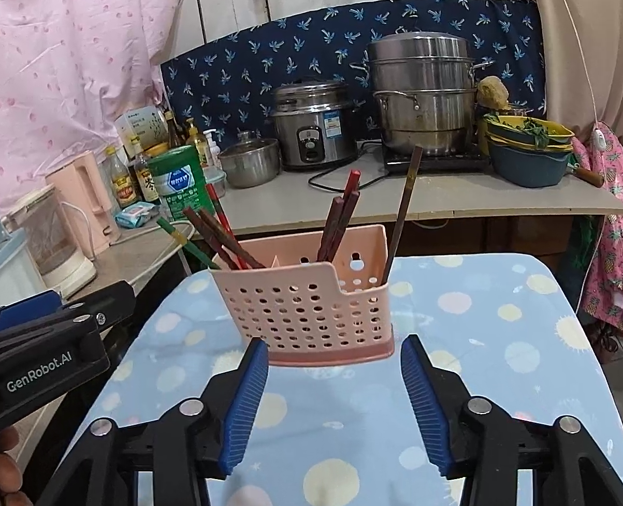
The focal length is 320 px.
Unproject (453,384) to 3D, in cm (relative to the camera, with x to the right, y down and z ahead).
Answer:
(4.1, 3.8, 8.2)

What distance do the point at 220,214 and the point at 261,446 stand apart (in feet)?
0.858

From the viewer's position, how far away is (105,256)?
65.0cm

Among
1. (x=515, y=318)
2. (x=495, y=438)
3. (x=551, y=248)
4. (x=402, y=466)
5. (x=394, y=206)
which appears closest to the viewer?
(x=495, y=438)

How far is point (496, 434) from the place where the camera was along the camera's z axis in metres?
0.058

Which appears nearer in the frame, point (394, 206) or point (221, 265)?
point (221, 265)

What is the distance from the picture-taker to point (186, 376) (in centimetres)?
39.1

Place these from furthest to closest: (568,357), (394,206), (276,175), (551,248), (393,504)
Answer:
(276,175)
(551,248)
(394,206)
(568,357)
(393,504)

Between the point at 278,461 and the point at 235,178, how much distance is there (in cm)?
79.1

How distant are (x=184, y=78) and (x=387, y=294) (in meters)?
1.221

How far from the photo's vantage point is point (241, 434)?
0.078 metres

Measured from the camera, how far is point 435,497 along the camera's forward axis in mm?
202

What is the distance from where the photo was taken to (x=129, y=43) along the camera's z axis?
2.671ft

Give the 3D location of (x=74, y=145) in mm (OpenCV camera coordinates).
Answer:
(-702, -321, 717)

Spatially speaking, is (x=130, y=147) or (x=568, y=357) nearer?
(x=568, y=357)

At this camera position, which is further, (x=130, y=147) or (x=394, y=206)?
(x=130, y=147)

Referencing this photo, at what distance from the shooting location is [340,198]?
25.4 centimetres

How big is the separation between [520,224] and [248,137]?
782mm

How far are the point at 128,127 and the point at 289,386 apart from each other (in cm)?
106.9

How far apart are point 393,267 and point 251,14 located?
1141mm

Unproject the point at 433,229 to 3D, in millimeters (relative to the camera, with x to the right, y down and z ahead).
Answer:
(288, -57, 721)

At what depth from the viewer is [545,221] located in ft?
2.129

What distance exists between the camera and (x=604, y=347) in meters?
0.824
